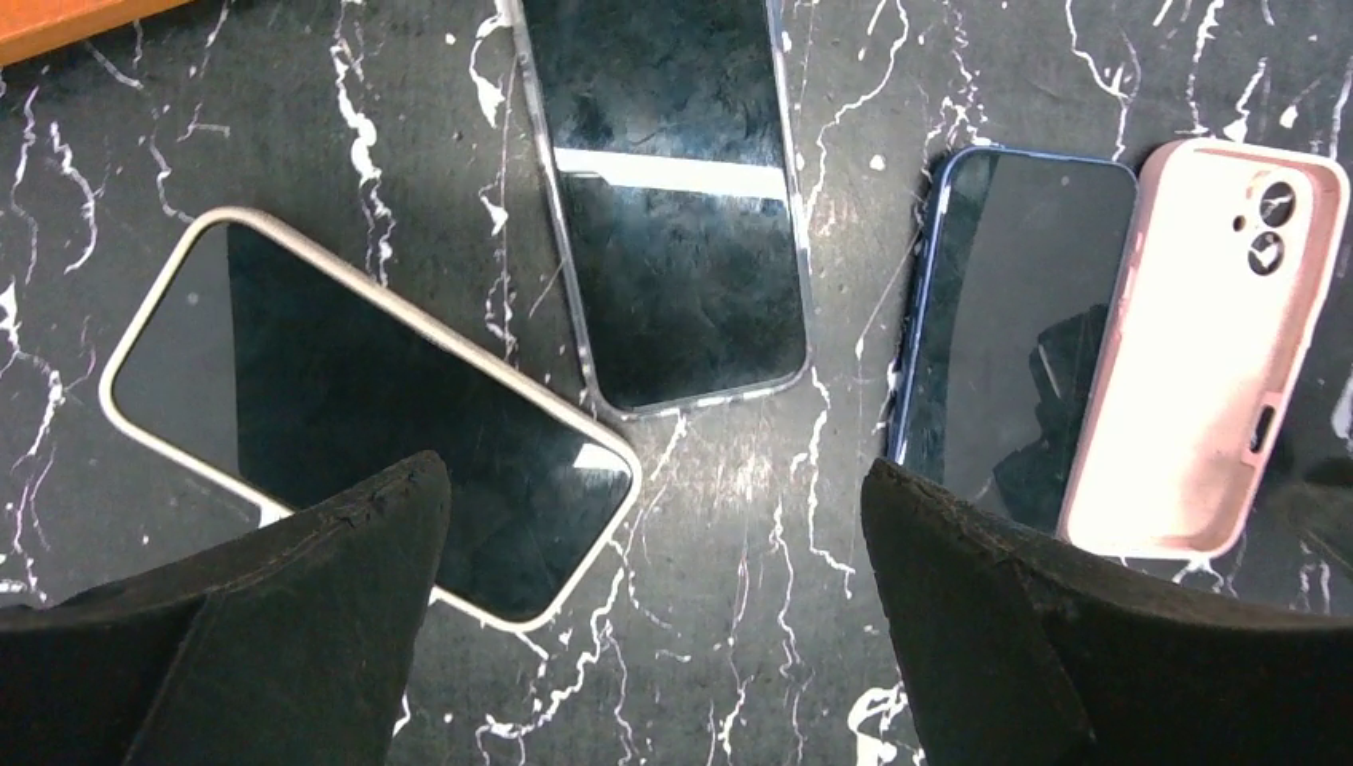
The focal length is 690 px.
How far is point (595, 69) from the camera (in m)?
0.196
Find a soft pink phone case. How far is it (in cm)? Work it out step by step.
Position in the image: (1210, 323)
Edge pixels: (1157, 557), (1255, 146)
Span in pixels = sqrt((1255 - 1157)^2 + (557 - 146)^2) = 423 px
Physical span: about 15.4 cm
Depth = focal length * physical span / span in pixels = 690 * 15.4 / 423 = 25.1 cm
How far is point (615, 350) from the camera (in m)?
0.216
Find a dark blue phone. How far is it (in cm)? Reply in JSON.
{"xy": [1026, 211], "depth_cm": 22.9}
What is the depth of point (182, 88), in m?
0.190
